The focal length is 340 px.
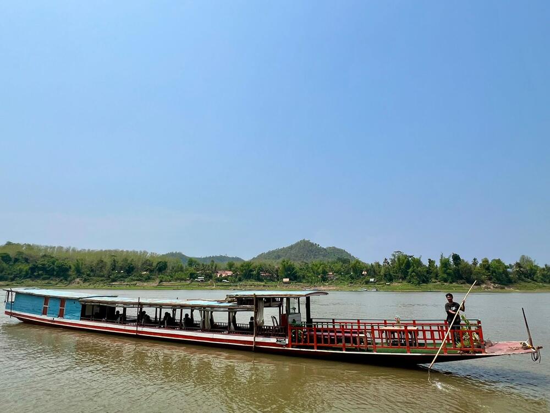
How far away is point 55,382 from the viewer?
39.8 feet

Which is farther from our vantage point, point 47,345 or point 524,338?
point 524,338

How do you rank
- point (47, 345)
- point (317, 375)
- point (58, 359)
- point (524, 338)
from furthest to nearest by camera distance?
1. point (524, 338)
2. point (47, 345)
3. point (58, 359)
4. point (317, 375)

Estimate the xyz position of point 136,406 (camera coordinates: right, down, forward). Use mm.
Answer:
(-4150, 5982, 10055)

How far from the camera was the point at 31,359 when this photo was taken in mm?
15297

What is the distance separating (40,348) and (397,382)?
17526 millimetres

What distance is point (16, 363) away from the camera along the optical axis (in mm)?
14781

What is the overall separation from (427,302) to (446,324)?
41194 mm

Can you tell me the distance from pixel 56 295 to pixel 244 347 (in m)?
14.1

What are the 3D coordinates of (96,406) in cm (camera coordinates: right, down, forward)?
(-537, 600, 1008)

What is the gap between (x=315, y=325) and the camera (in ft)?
59.7

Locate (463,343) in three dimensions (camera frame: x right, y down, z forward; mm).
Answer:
(6939, 5034, 12344)

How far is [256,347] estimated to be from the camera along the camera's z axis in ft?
51.4

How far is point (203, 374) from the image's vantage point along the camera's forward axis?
13.1m

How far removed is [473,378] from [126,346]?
16.3m

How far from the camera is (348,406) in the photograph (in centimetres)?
1017

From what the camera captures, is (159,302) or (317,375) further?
(159,302)

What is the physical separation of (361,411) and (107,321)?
1661cm

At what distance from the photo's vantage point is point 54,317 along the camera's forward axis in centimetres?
2169

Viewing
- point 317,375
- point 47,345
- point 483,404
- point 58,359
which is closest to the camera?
point 483,404

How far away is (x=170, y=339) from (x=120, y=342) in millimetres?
3096

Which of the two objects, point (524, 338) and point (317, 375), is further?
point (524, 338)

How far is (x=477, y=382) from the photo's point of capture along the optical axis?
12523 millimetres
